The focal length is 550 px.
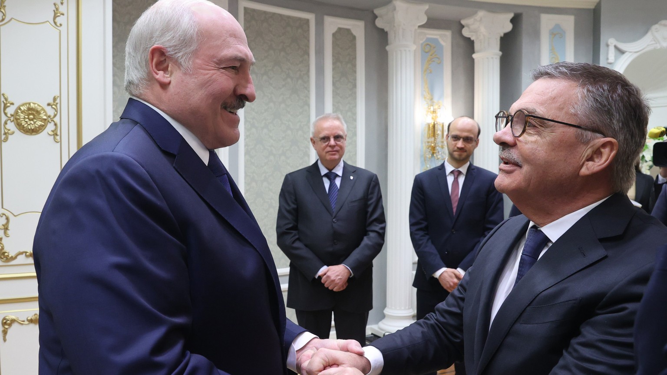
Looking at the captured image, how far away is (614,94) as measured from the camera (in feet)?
4.90

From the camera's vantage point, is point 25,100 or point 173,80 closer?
point 173,80

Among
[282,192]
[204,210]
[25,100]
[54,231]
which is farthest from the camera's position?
[282,192]

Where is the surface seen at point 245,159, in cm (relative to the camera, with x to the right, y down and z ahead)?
(-83, -26, 514)

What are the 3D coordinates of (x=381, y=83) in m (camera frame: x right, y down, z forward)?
(0.51, -1.12, 5.93)

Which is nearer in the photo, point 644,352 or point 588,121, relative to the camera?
point 644,352

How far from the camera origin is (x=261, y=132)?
5242 millimetres

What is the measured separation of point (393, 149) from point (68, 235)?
15.8 feet

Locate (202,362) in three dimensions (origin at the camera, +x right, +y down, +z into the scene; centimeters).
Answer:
(-27, 36, 114)

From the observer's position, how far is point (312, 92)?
5516 mm

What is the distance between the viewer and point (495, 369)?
56.3 inches

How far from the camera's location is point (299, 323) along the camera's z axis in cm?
392

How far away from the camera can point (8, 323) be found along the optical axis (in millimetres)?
3094

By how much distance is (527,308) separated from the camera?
1.40 metres

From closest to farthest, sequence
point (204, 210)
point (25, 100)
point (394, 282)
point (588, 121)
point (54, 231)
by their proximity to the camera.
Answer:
point (54, 231)
point (204, 210)
point (588, 121)
point (25, 100)
point (394, 282)

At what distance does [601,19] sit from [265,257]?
619cm

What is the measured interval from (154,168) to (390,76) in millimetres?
4786

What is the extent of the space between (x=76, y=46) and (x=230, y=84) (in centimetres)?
225

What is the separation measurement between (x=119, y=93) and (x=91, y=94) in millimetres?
1173

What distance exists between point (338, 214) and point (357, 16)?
279 centimetres

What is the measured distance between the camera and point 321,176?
12.9 feet

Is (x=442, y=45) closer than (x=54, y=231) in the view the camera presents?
No

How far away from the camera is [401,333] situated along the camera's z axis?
1.85 metres
